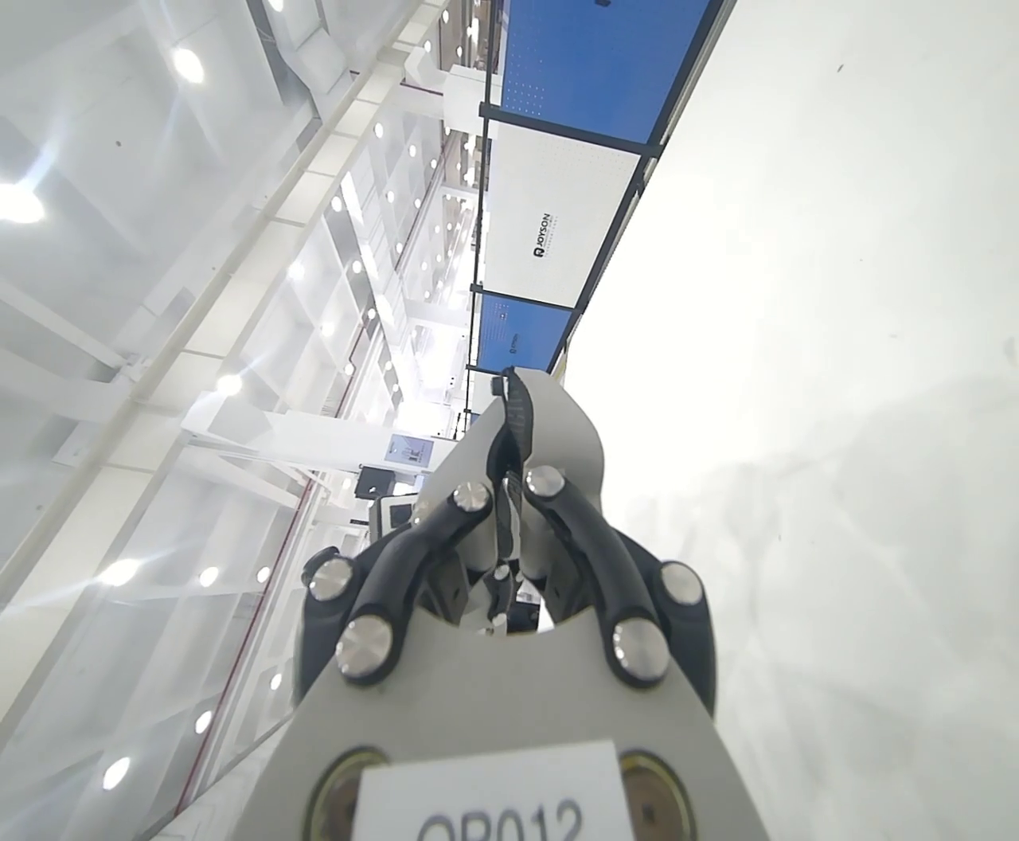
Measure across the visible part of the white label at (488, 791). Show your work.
True size ≈ 3.5 cm
Opposite edges: (359, 791), (622, 791)
Size in pixels = 622 - 359 = 263 px
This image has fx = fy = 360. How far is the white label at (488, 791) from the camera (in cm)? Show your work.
Depth = focal length · true size / size in pixels = 360 · 3.5 / 263 = 4.8 cm
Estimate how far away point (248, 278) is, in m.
3.80
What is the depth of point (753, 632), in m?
0.17
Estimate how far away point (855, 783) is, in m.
0.11
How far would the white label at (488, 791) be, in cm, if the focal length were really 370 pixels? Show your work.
Depth = focal length · true size / size in pixels = 370 · 3.5 / 263 = 4.9 cm
